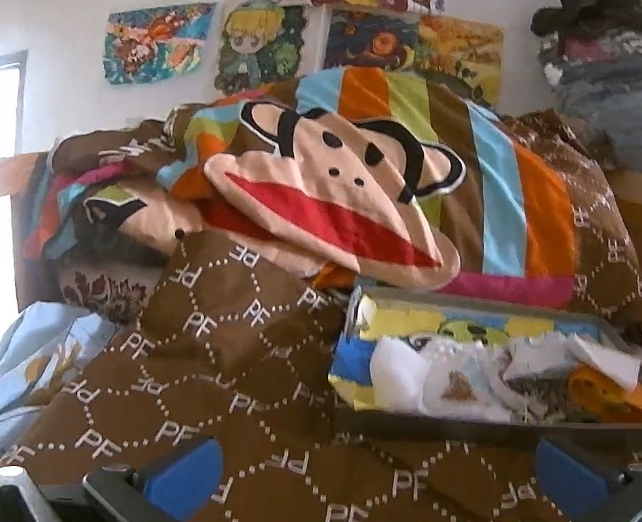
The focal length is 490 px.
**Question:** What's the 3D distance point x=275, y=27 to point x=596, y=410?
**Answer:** About 137.0 centimeters.

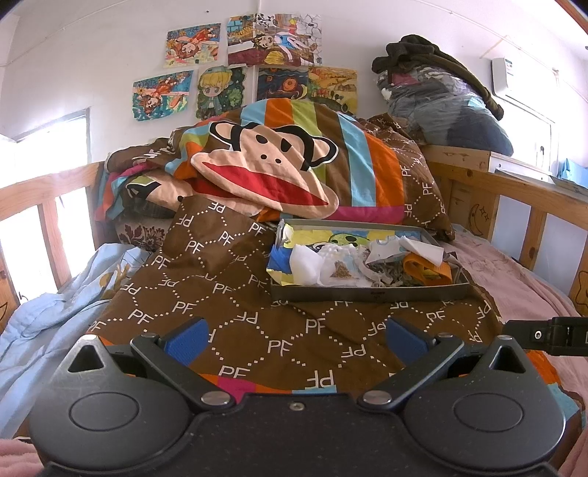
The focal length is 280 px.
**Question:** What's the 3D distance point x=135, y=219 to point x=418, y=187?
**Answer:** About 71.9 centimeters.

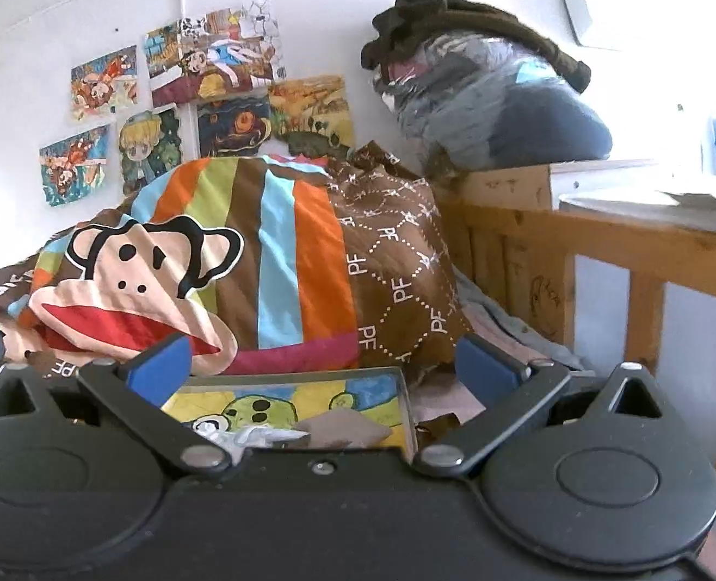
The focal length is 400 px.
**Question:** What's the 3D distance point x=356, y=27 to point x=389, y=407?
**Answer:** About 125.0 centimeters.

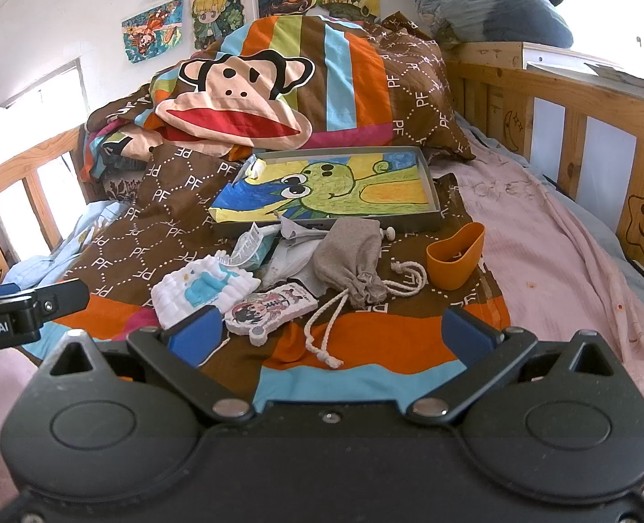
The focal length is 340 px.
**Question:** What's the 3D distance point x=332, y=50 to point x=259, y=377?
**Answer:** About 71.5 centimeters.

